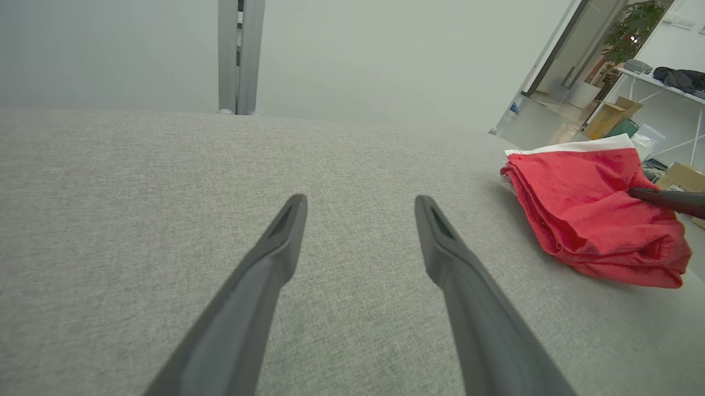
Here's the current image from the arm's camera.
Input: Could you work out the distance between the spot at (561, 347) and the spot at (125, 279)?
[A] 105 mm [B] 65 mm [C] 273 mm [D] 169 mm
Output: [C] 273 mm
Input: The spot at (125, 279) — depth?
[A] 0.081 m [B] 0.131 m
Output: [B] 0.131 m
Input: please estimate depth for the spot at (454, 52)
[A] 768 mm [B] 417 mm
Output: [A] 768 mm
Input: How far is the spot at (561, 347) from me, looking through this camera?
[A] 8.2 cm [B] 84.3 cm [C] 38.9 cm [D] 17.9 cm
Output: [D] 17.9 cm
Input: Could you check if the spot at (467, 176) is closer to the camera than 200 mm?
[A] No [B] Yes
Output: [A] No
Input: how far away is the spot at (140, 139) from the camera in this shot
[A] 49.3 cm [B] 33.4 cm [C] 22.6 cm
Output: [C] 22.6 cm
